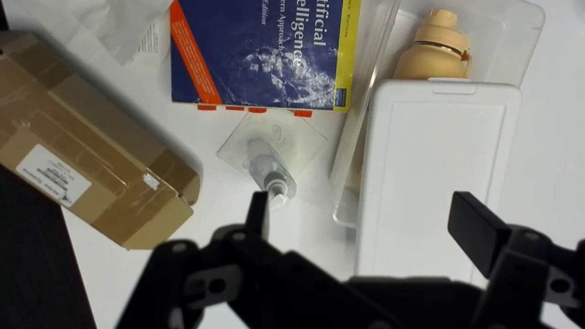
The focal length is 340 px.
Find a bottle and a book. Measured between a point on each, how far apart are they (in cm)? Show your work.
Bottle: pixel (268, 172), depth ≈ 41.6 cm
Book: pixel (263, 50), depth ≈ 44.3 cm
Difference across the image ≈ 16.1 cm
Depth difference = 44.3 - 41.6 = 2.7 cm
Straight-line distance = sqrt(difference across the image^2 + depth difference^2) = sqrt(16.1^2 + 2.7^2) = 16.3 cm
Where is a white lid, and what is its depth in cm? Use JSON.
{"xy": [441, 126], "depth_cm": 42.4}
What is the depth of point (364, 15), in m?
0.475
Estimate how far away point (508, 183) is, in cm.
60.8
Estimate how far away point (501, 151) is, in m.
0.447
